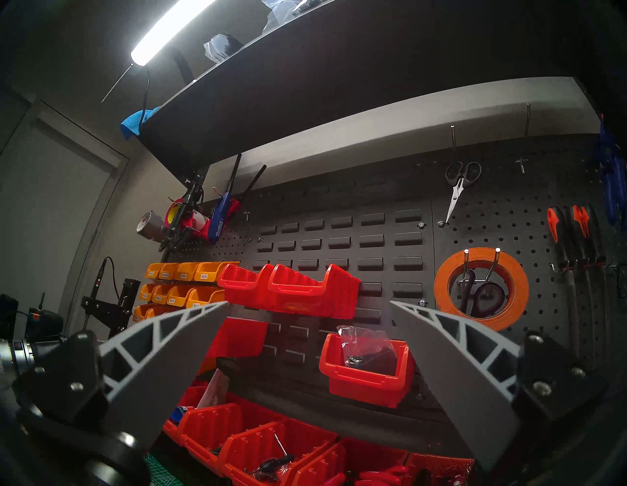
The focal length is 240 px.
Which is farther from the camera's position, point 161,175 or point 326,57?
point 161,175

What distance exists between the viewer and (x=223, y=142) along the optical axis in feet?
2.752

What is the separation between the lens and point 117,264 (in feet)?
5.073

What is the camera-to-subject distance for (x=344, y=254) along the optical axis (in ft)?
1.696

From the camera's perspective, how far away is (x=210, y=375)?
0.545m

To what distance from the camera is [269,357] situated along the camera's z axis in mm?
507

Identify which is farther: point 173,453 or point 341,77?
point 341,77

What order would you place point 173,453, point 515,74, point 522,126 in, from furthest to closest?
point 522,126, point 515,74, point 173,453

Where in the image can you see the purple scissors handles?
(481, 297)

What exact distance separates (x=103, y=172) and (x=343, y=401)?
8.621ft

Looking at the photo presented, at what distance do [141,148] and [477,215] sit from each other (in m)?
2.875

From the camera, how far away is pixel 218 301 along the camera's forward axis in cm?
58.0

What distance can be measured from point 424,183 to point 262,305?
40.6 cm

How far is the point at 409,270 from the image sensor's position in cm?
43.5

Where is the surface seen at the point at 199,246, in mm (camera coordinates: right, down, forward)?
(-382, 18, 811)

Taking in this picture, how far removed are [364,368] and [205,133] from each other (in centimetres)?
85.5

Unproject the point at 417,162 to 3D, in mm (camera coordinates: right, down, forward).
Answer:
(240, -175, 515)

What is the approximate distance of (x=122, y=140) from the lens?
2035mm
